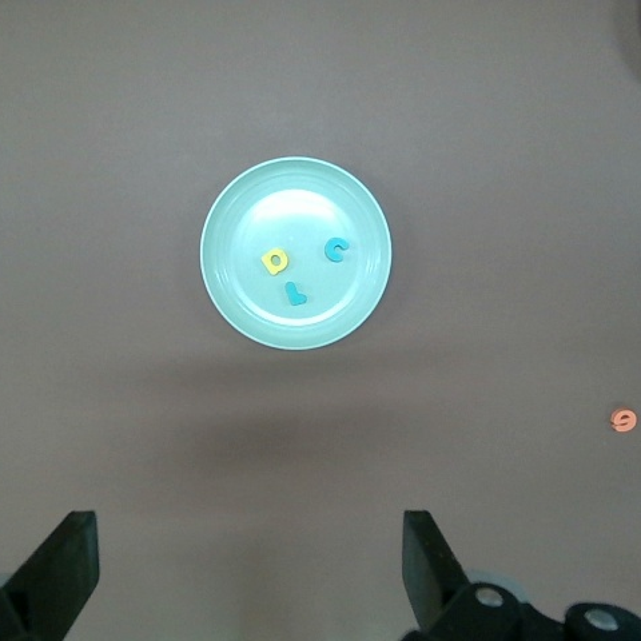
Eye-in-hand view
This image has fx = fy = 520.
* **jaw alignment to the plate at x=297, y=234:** right: 23 millimeters / up: 126 millimeters
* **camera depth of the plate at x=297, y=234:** 551 millimeters
